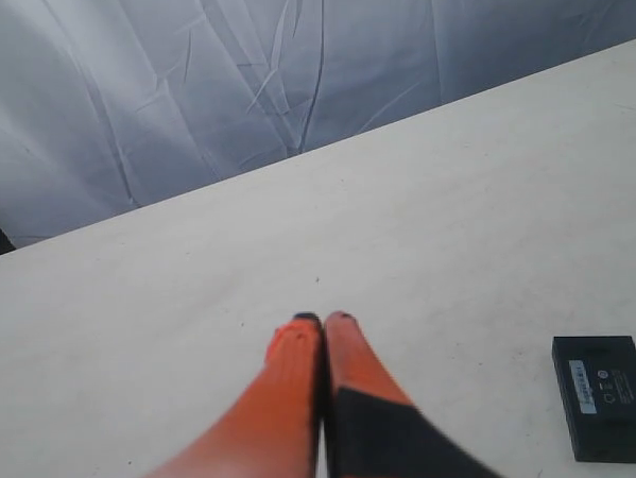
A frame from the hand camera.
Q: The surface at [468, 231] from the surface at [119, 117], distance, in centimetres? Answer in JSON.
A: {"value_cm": 52}
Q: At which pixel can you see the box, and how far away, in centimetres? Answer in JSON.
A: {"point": [607, 396], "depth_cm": 36}
